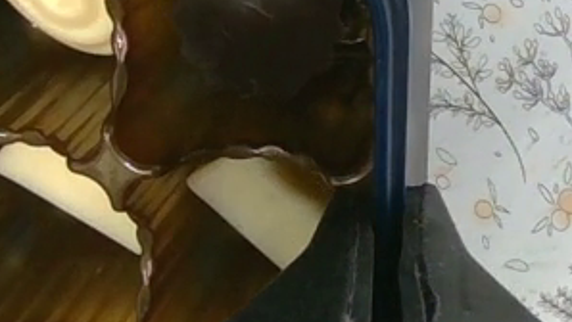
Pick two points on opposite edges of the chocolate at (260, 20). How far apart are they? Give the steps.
True span ≈ 3.2 cm
Edges: (175, 20), (340, 20)
Span in the image = 340 − 175 = 165 px
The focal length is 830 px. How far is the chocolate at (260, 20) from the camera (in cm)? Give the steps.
Distance = focal length × true span / span in the image = 830 × 3.2 / 165 = 16.1 cm
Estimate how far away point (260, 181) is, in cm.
16.3
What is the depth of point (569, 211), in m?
0.379
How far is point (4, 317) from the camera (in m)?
0.177
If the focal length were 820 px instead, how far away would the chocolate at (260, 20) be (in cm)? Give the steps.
Distance = focal length × true span / span in the image = 820 × 3.2 / 165 = 15.9 cm
